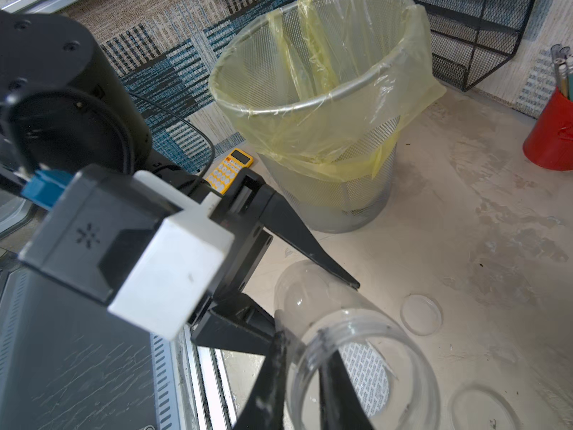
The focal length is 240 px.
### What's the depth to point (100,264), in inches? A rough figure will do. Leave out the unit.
3

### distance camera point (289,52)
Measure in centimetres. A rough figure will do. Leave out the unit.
40

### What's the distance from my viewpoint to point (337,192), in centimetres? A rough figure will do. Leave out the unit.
36

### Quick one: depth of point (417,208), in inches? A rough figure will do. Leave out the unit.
17

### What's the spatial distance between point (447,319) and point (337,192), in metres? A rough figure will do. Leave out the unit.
0.23

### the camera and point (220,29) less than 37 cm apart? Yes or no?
No.

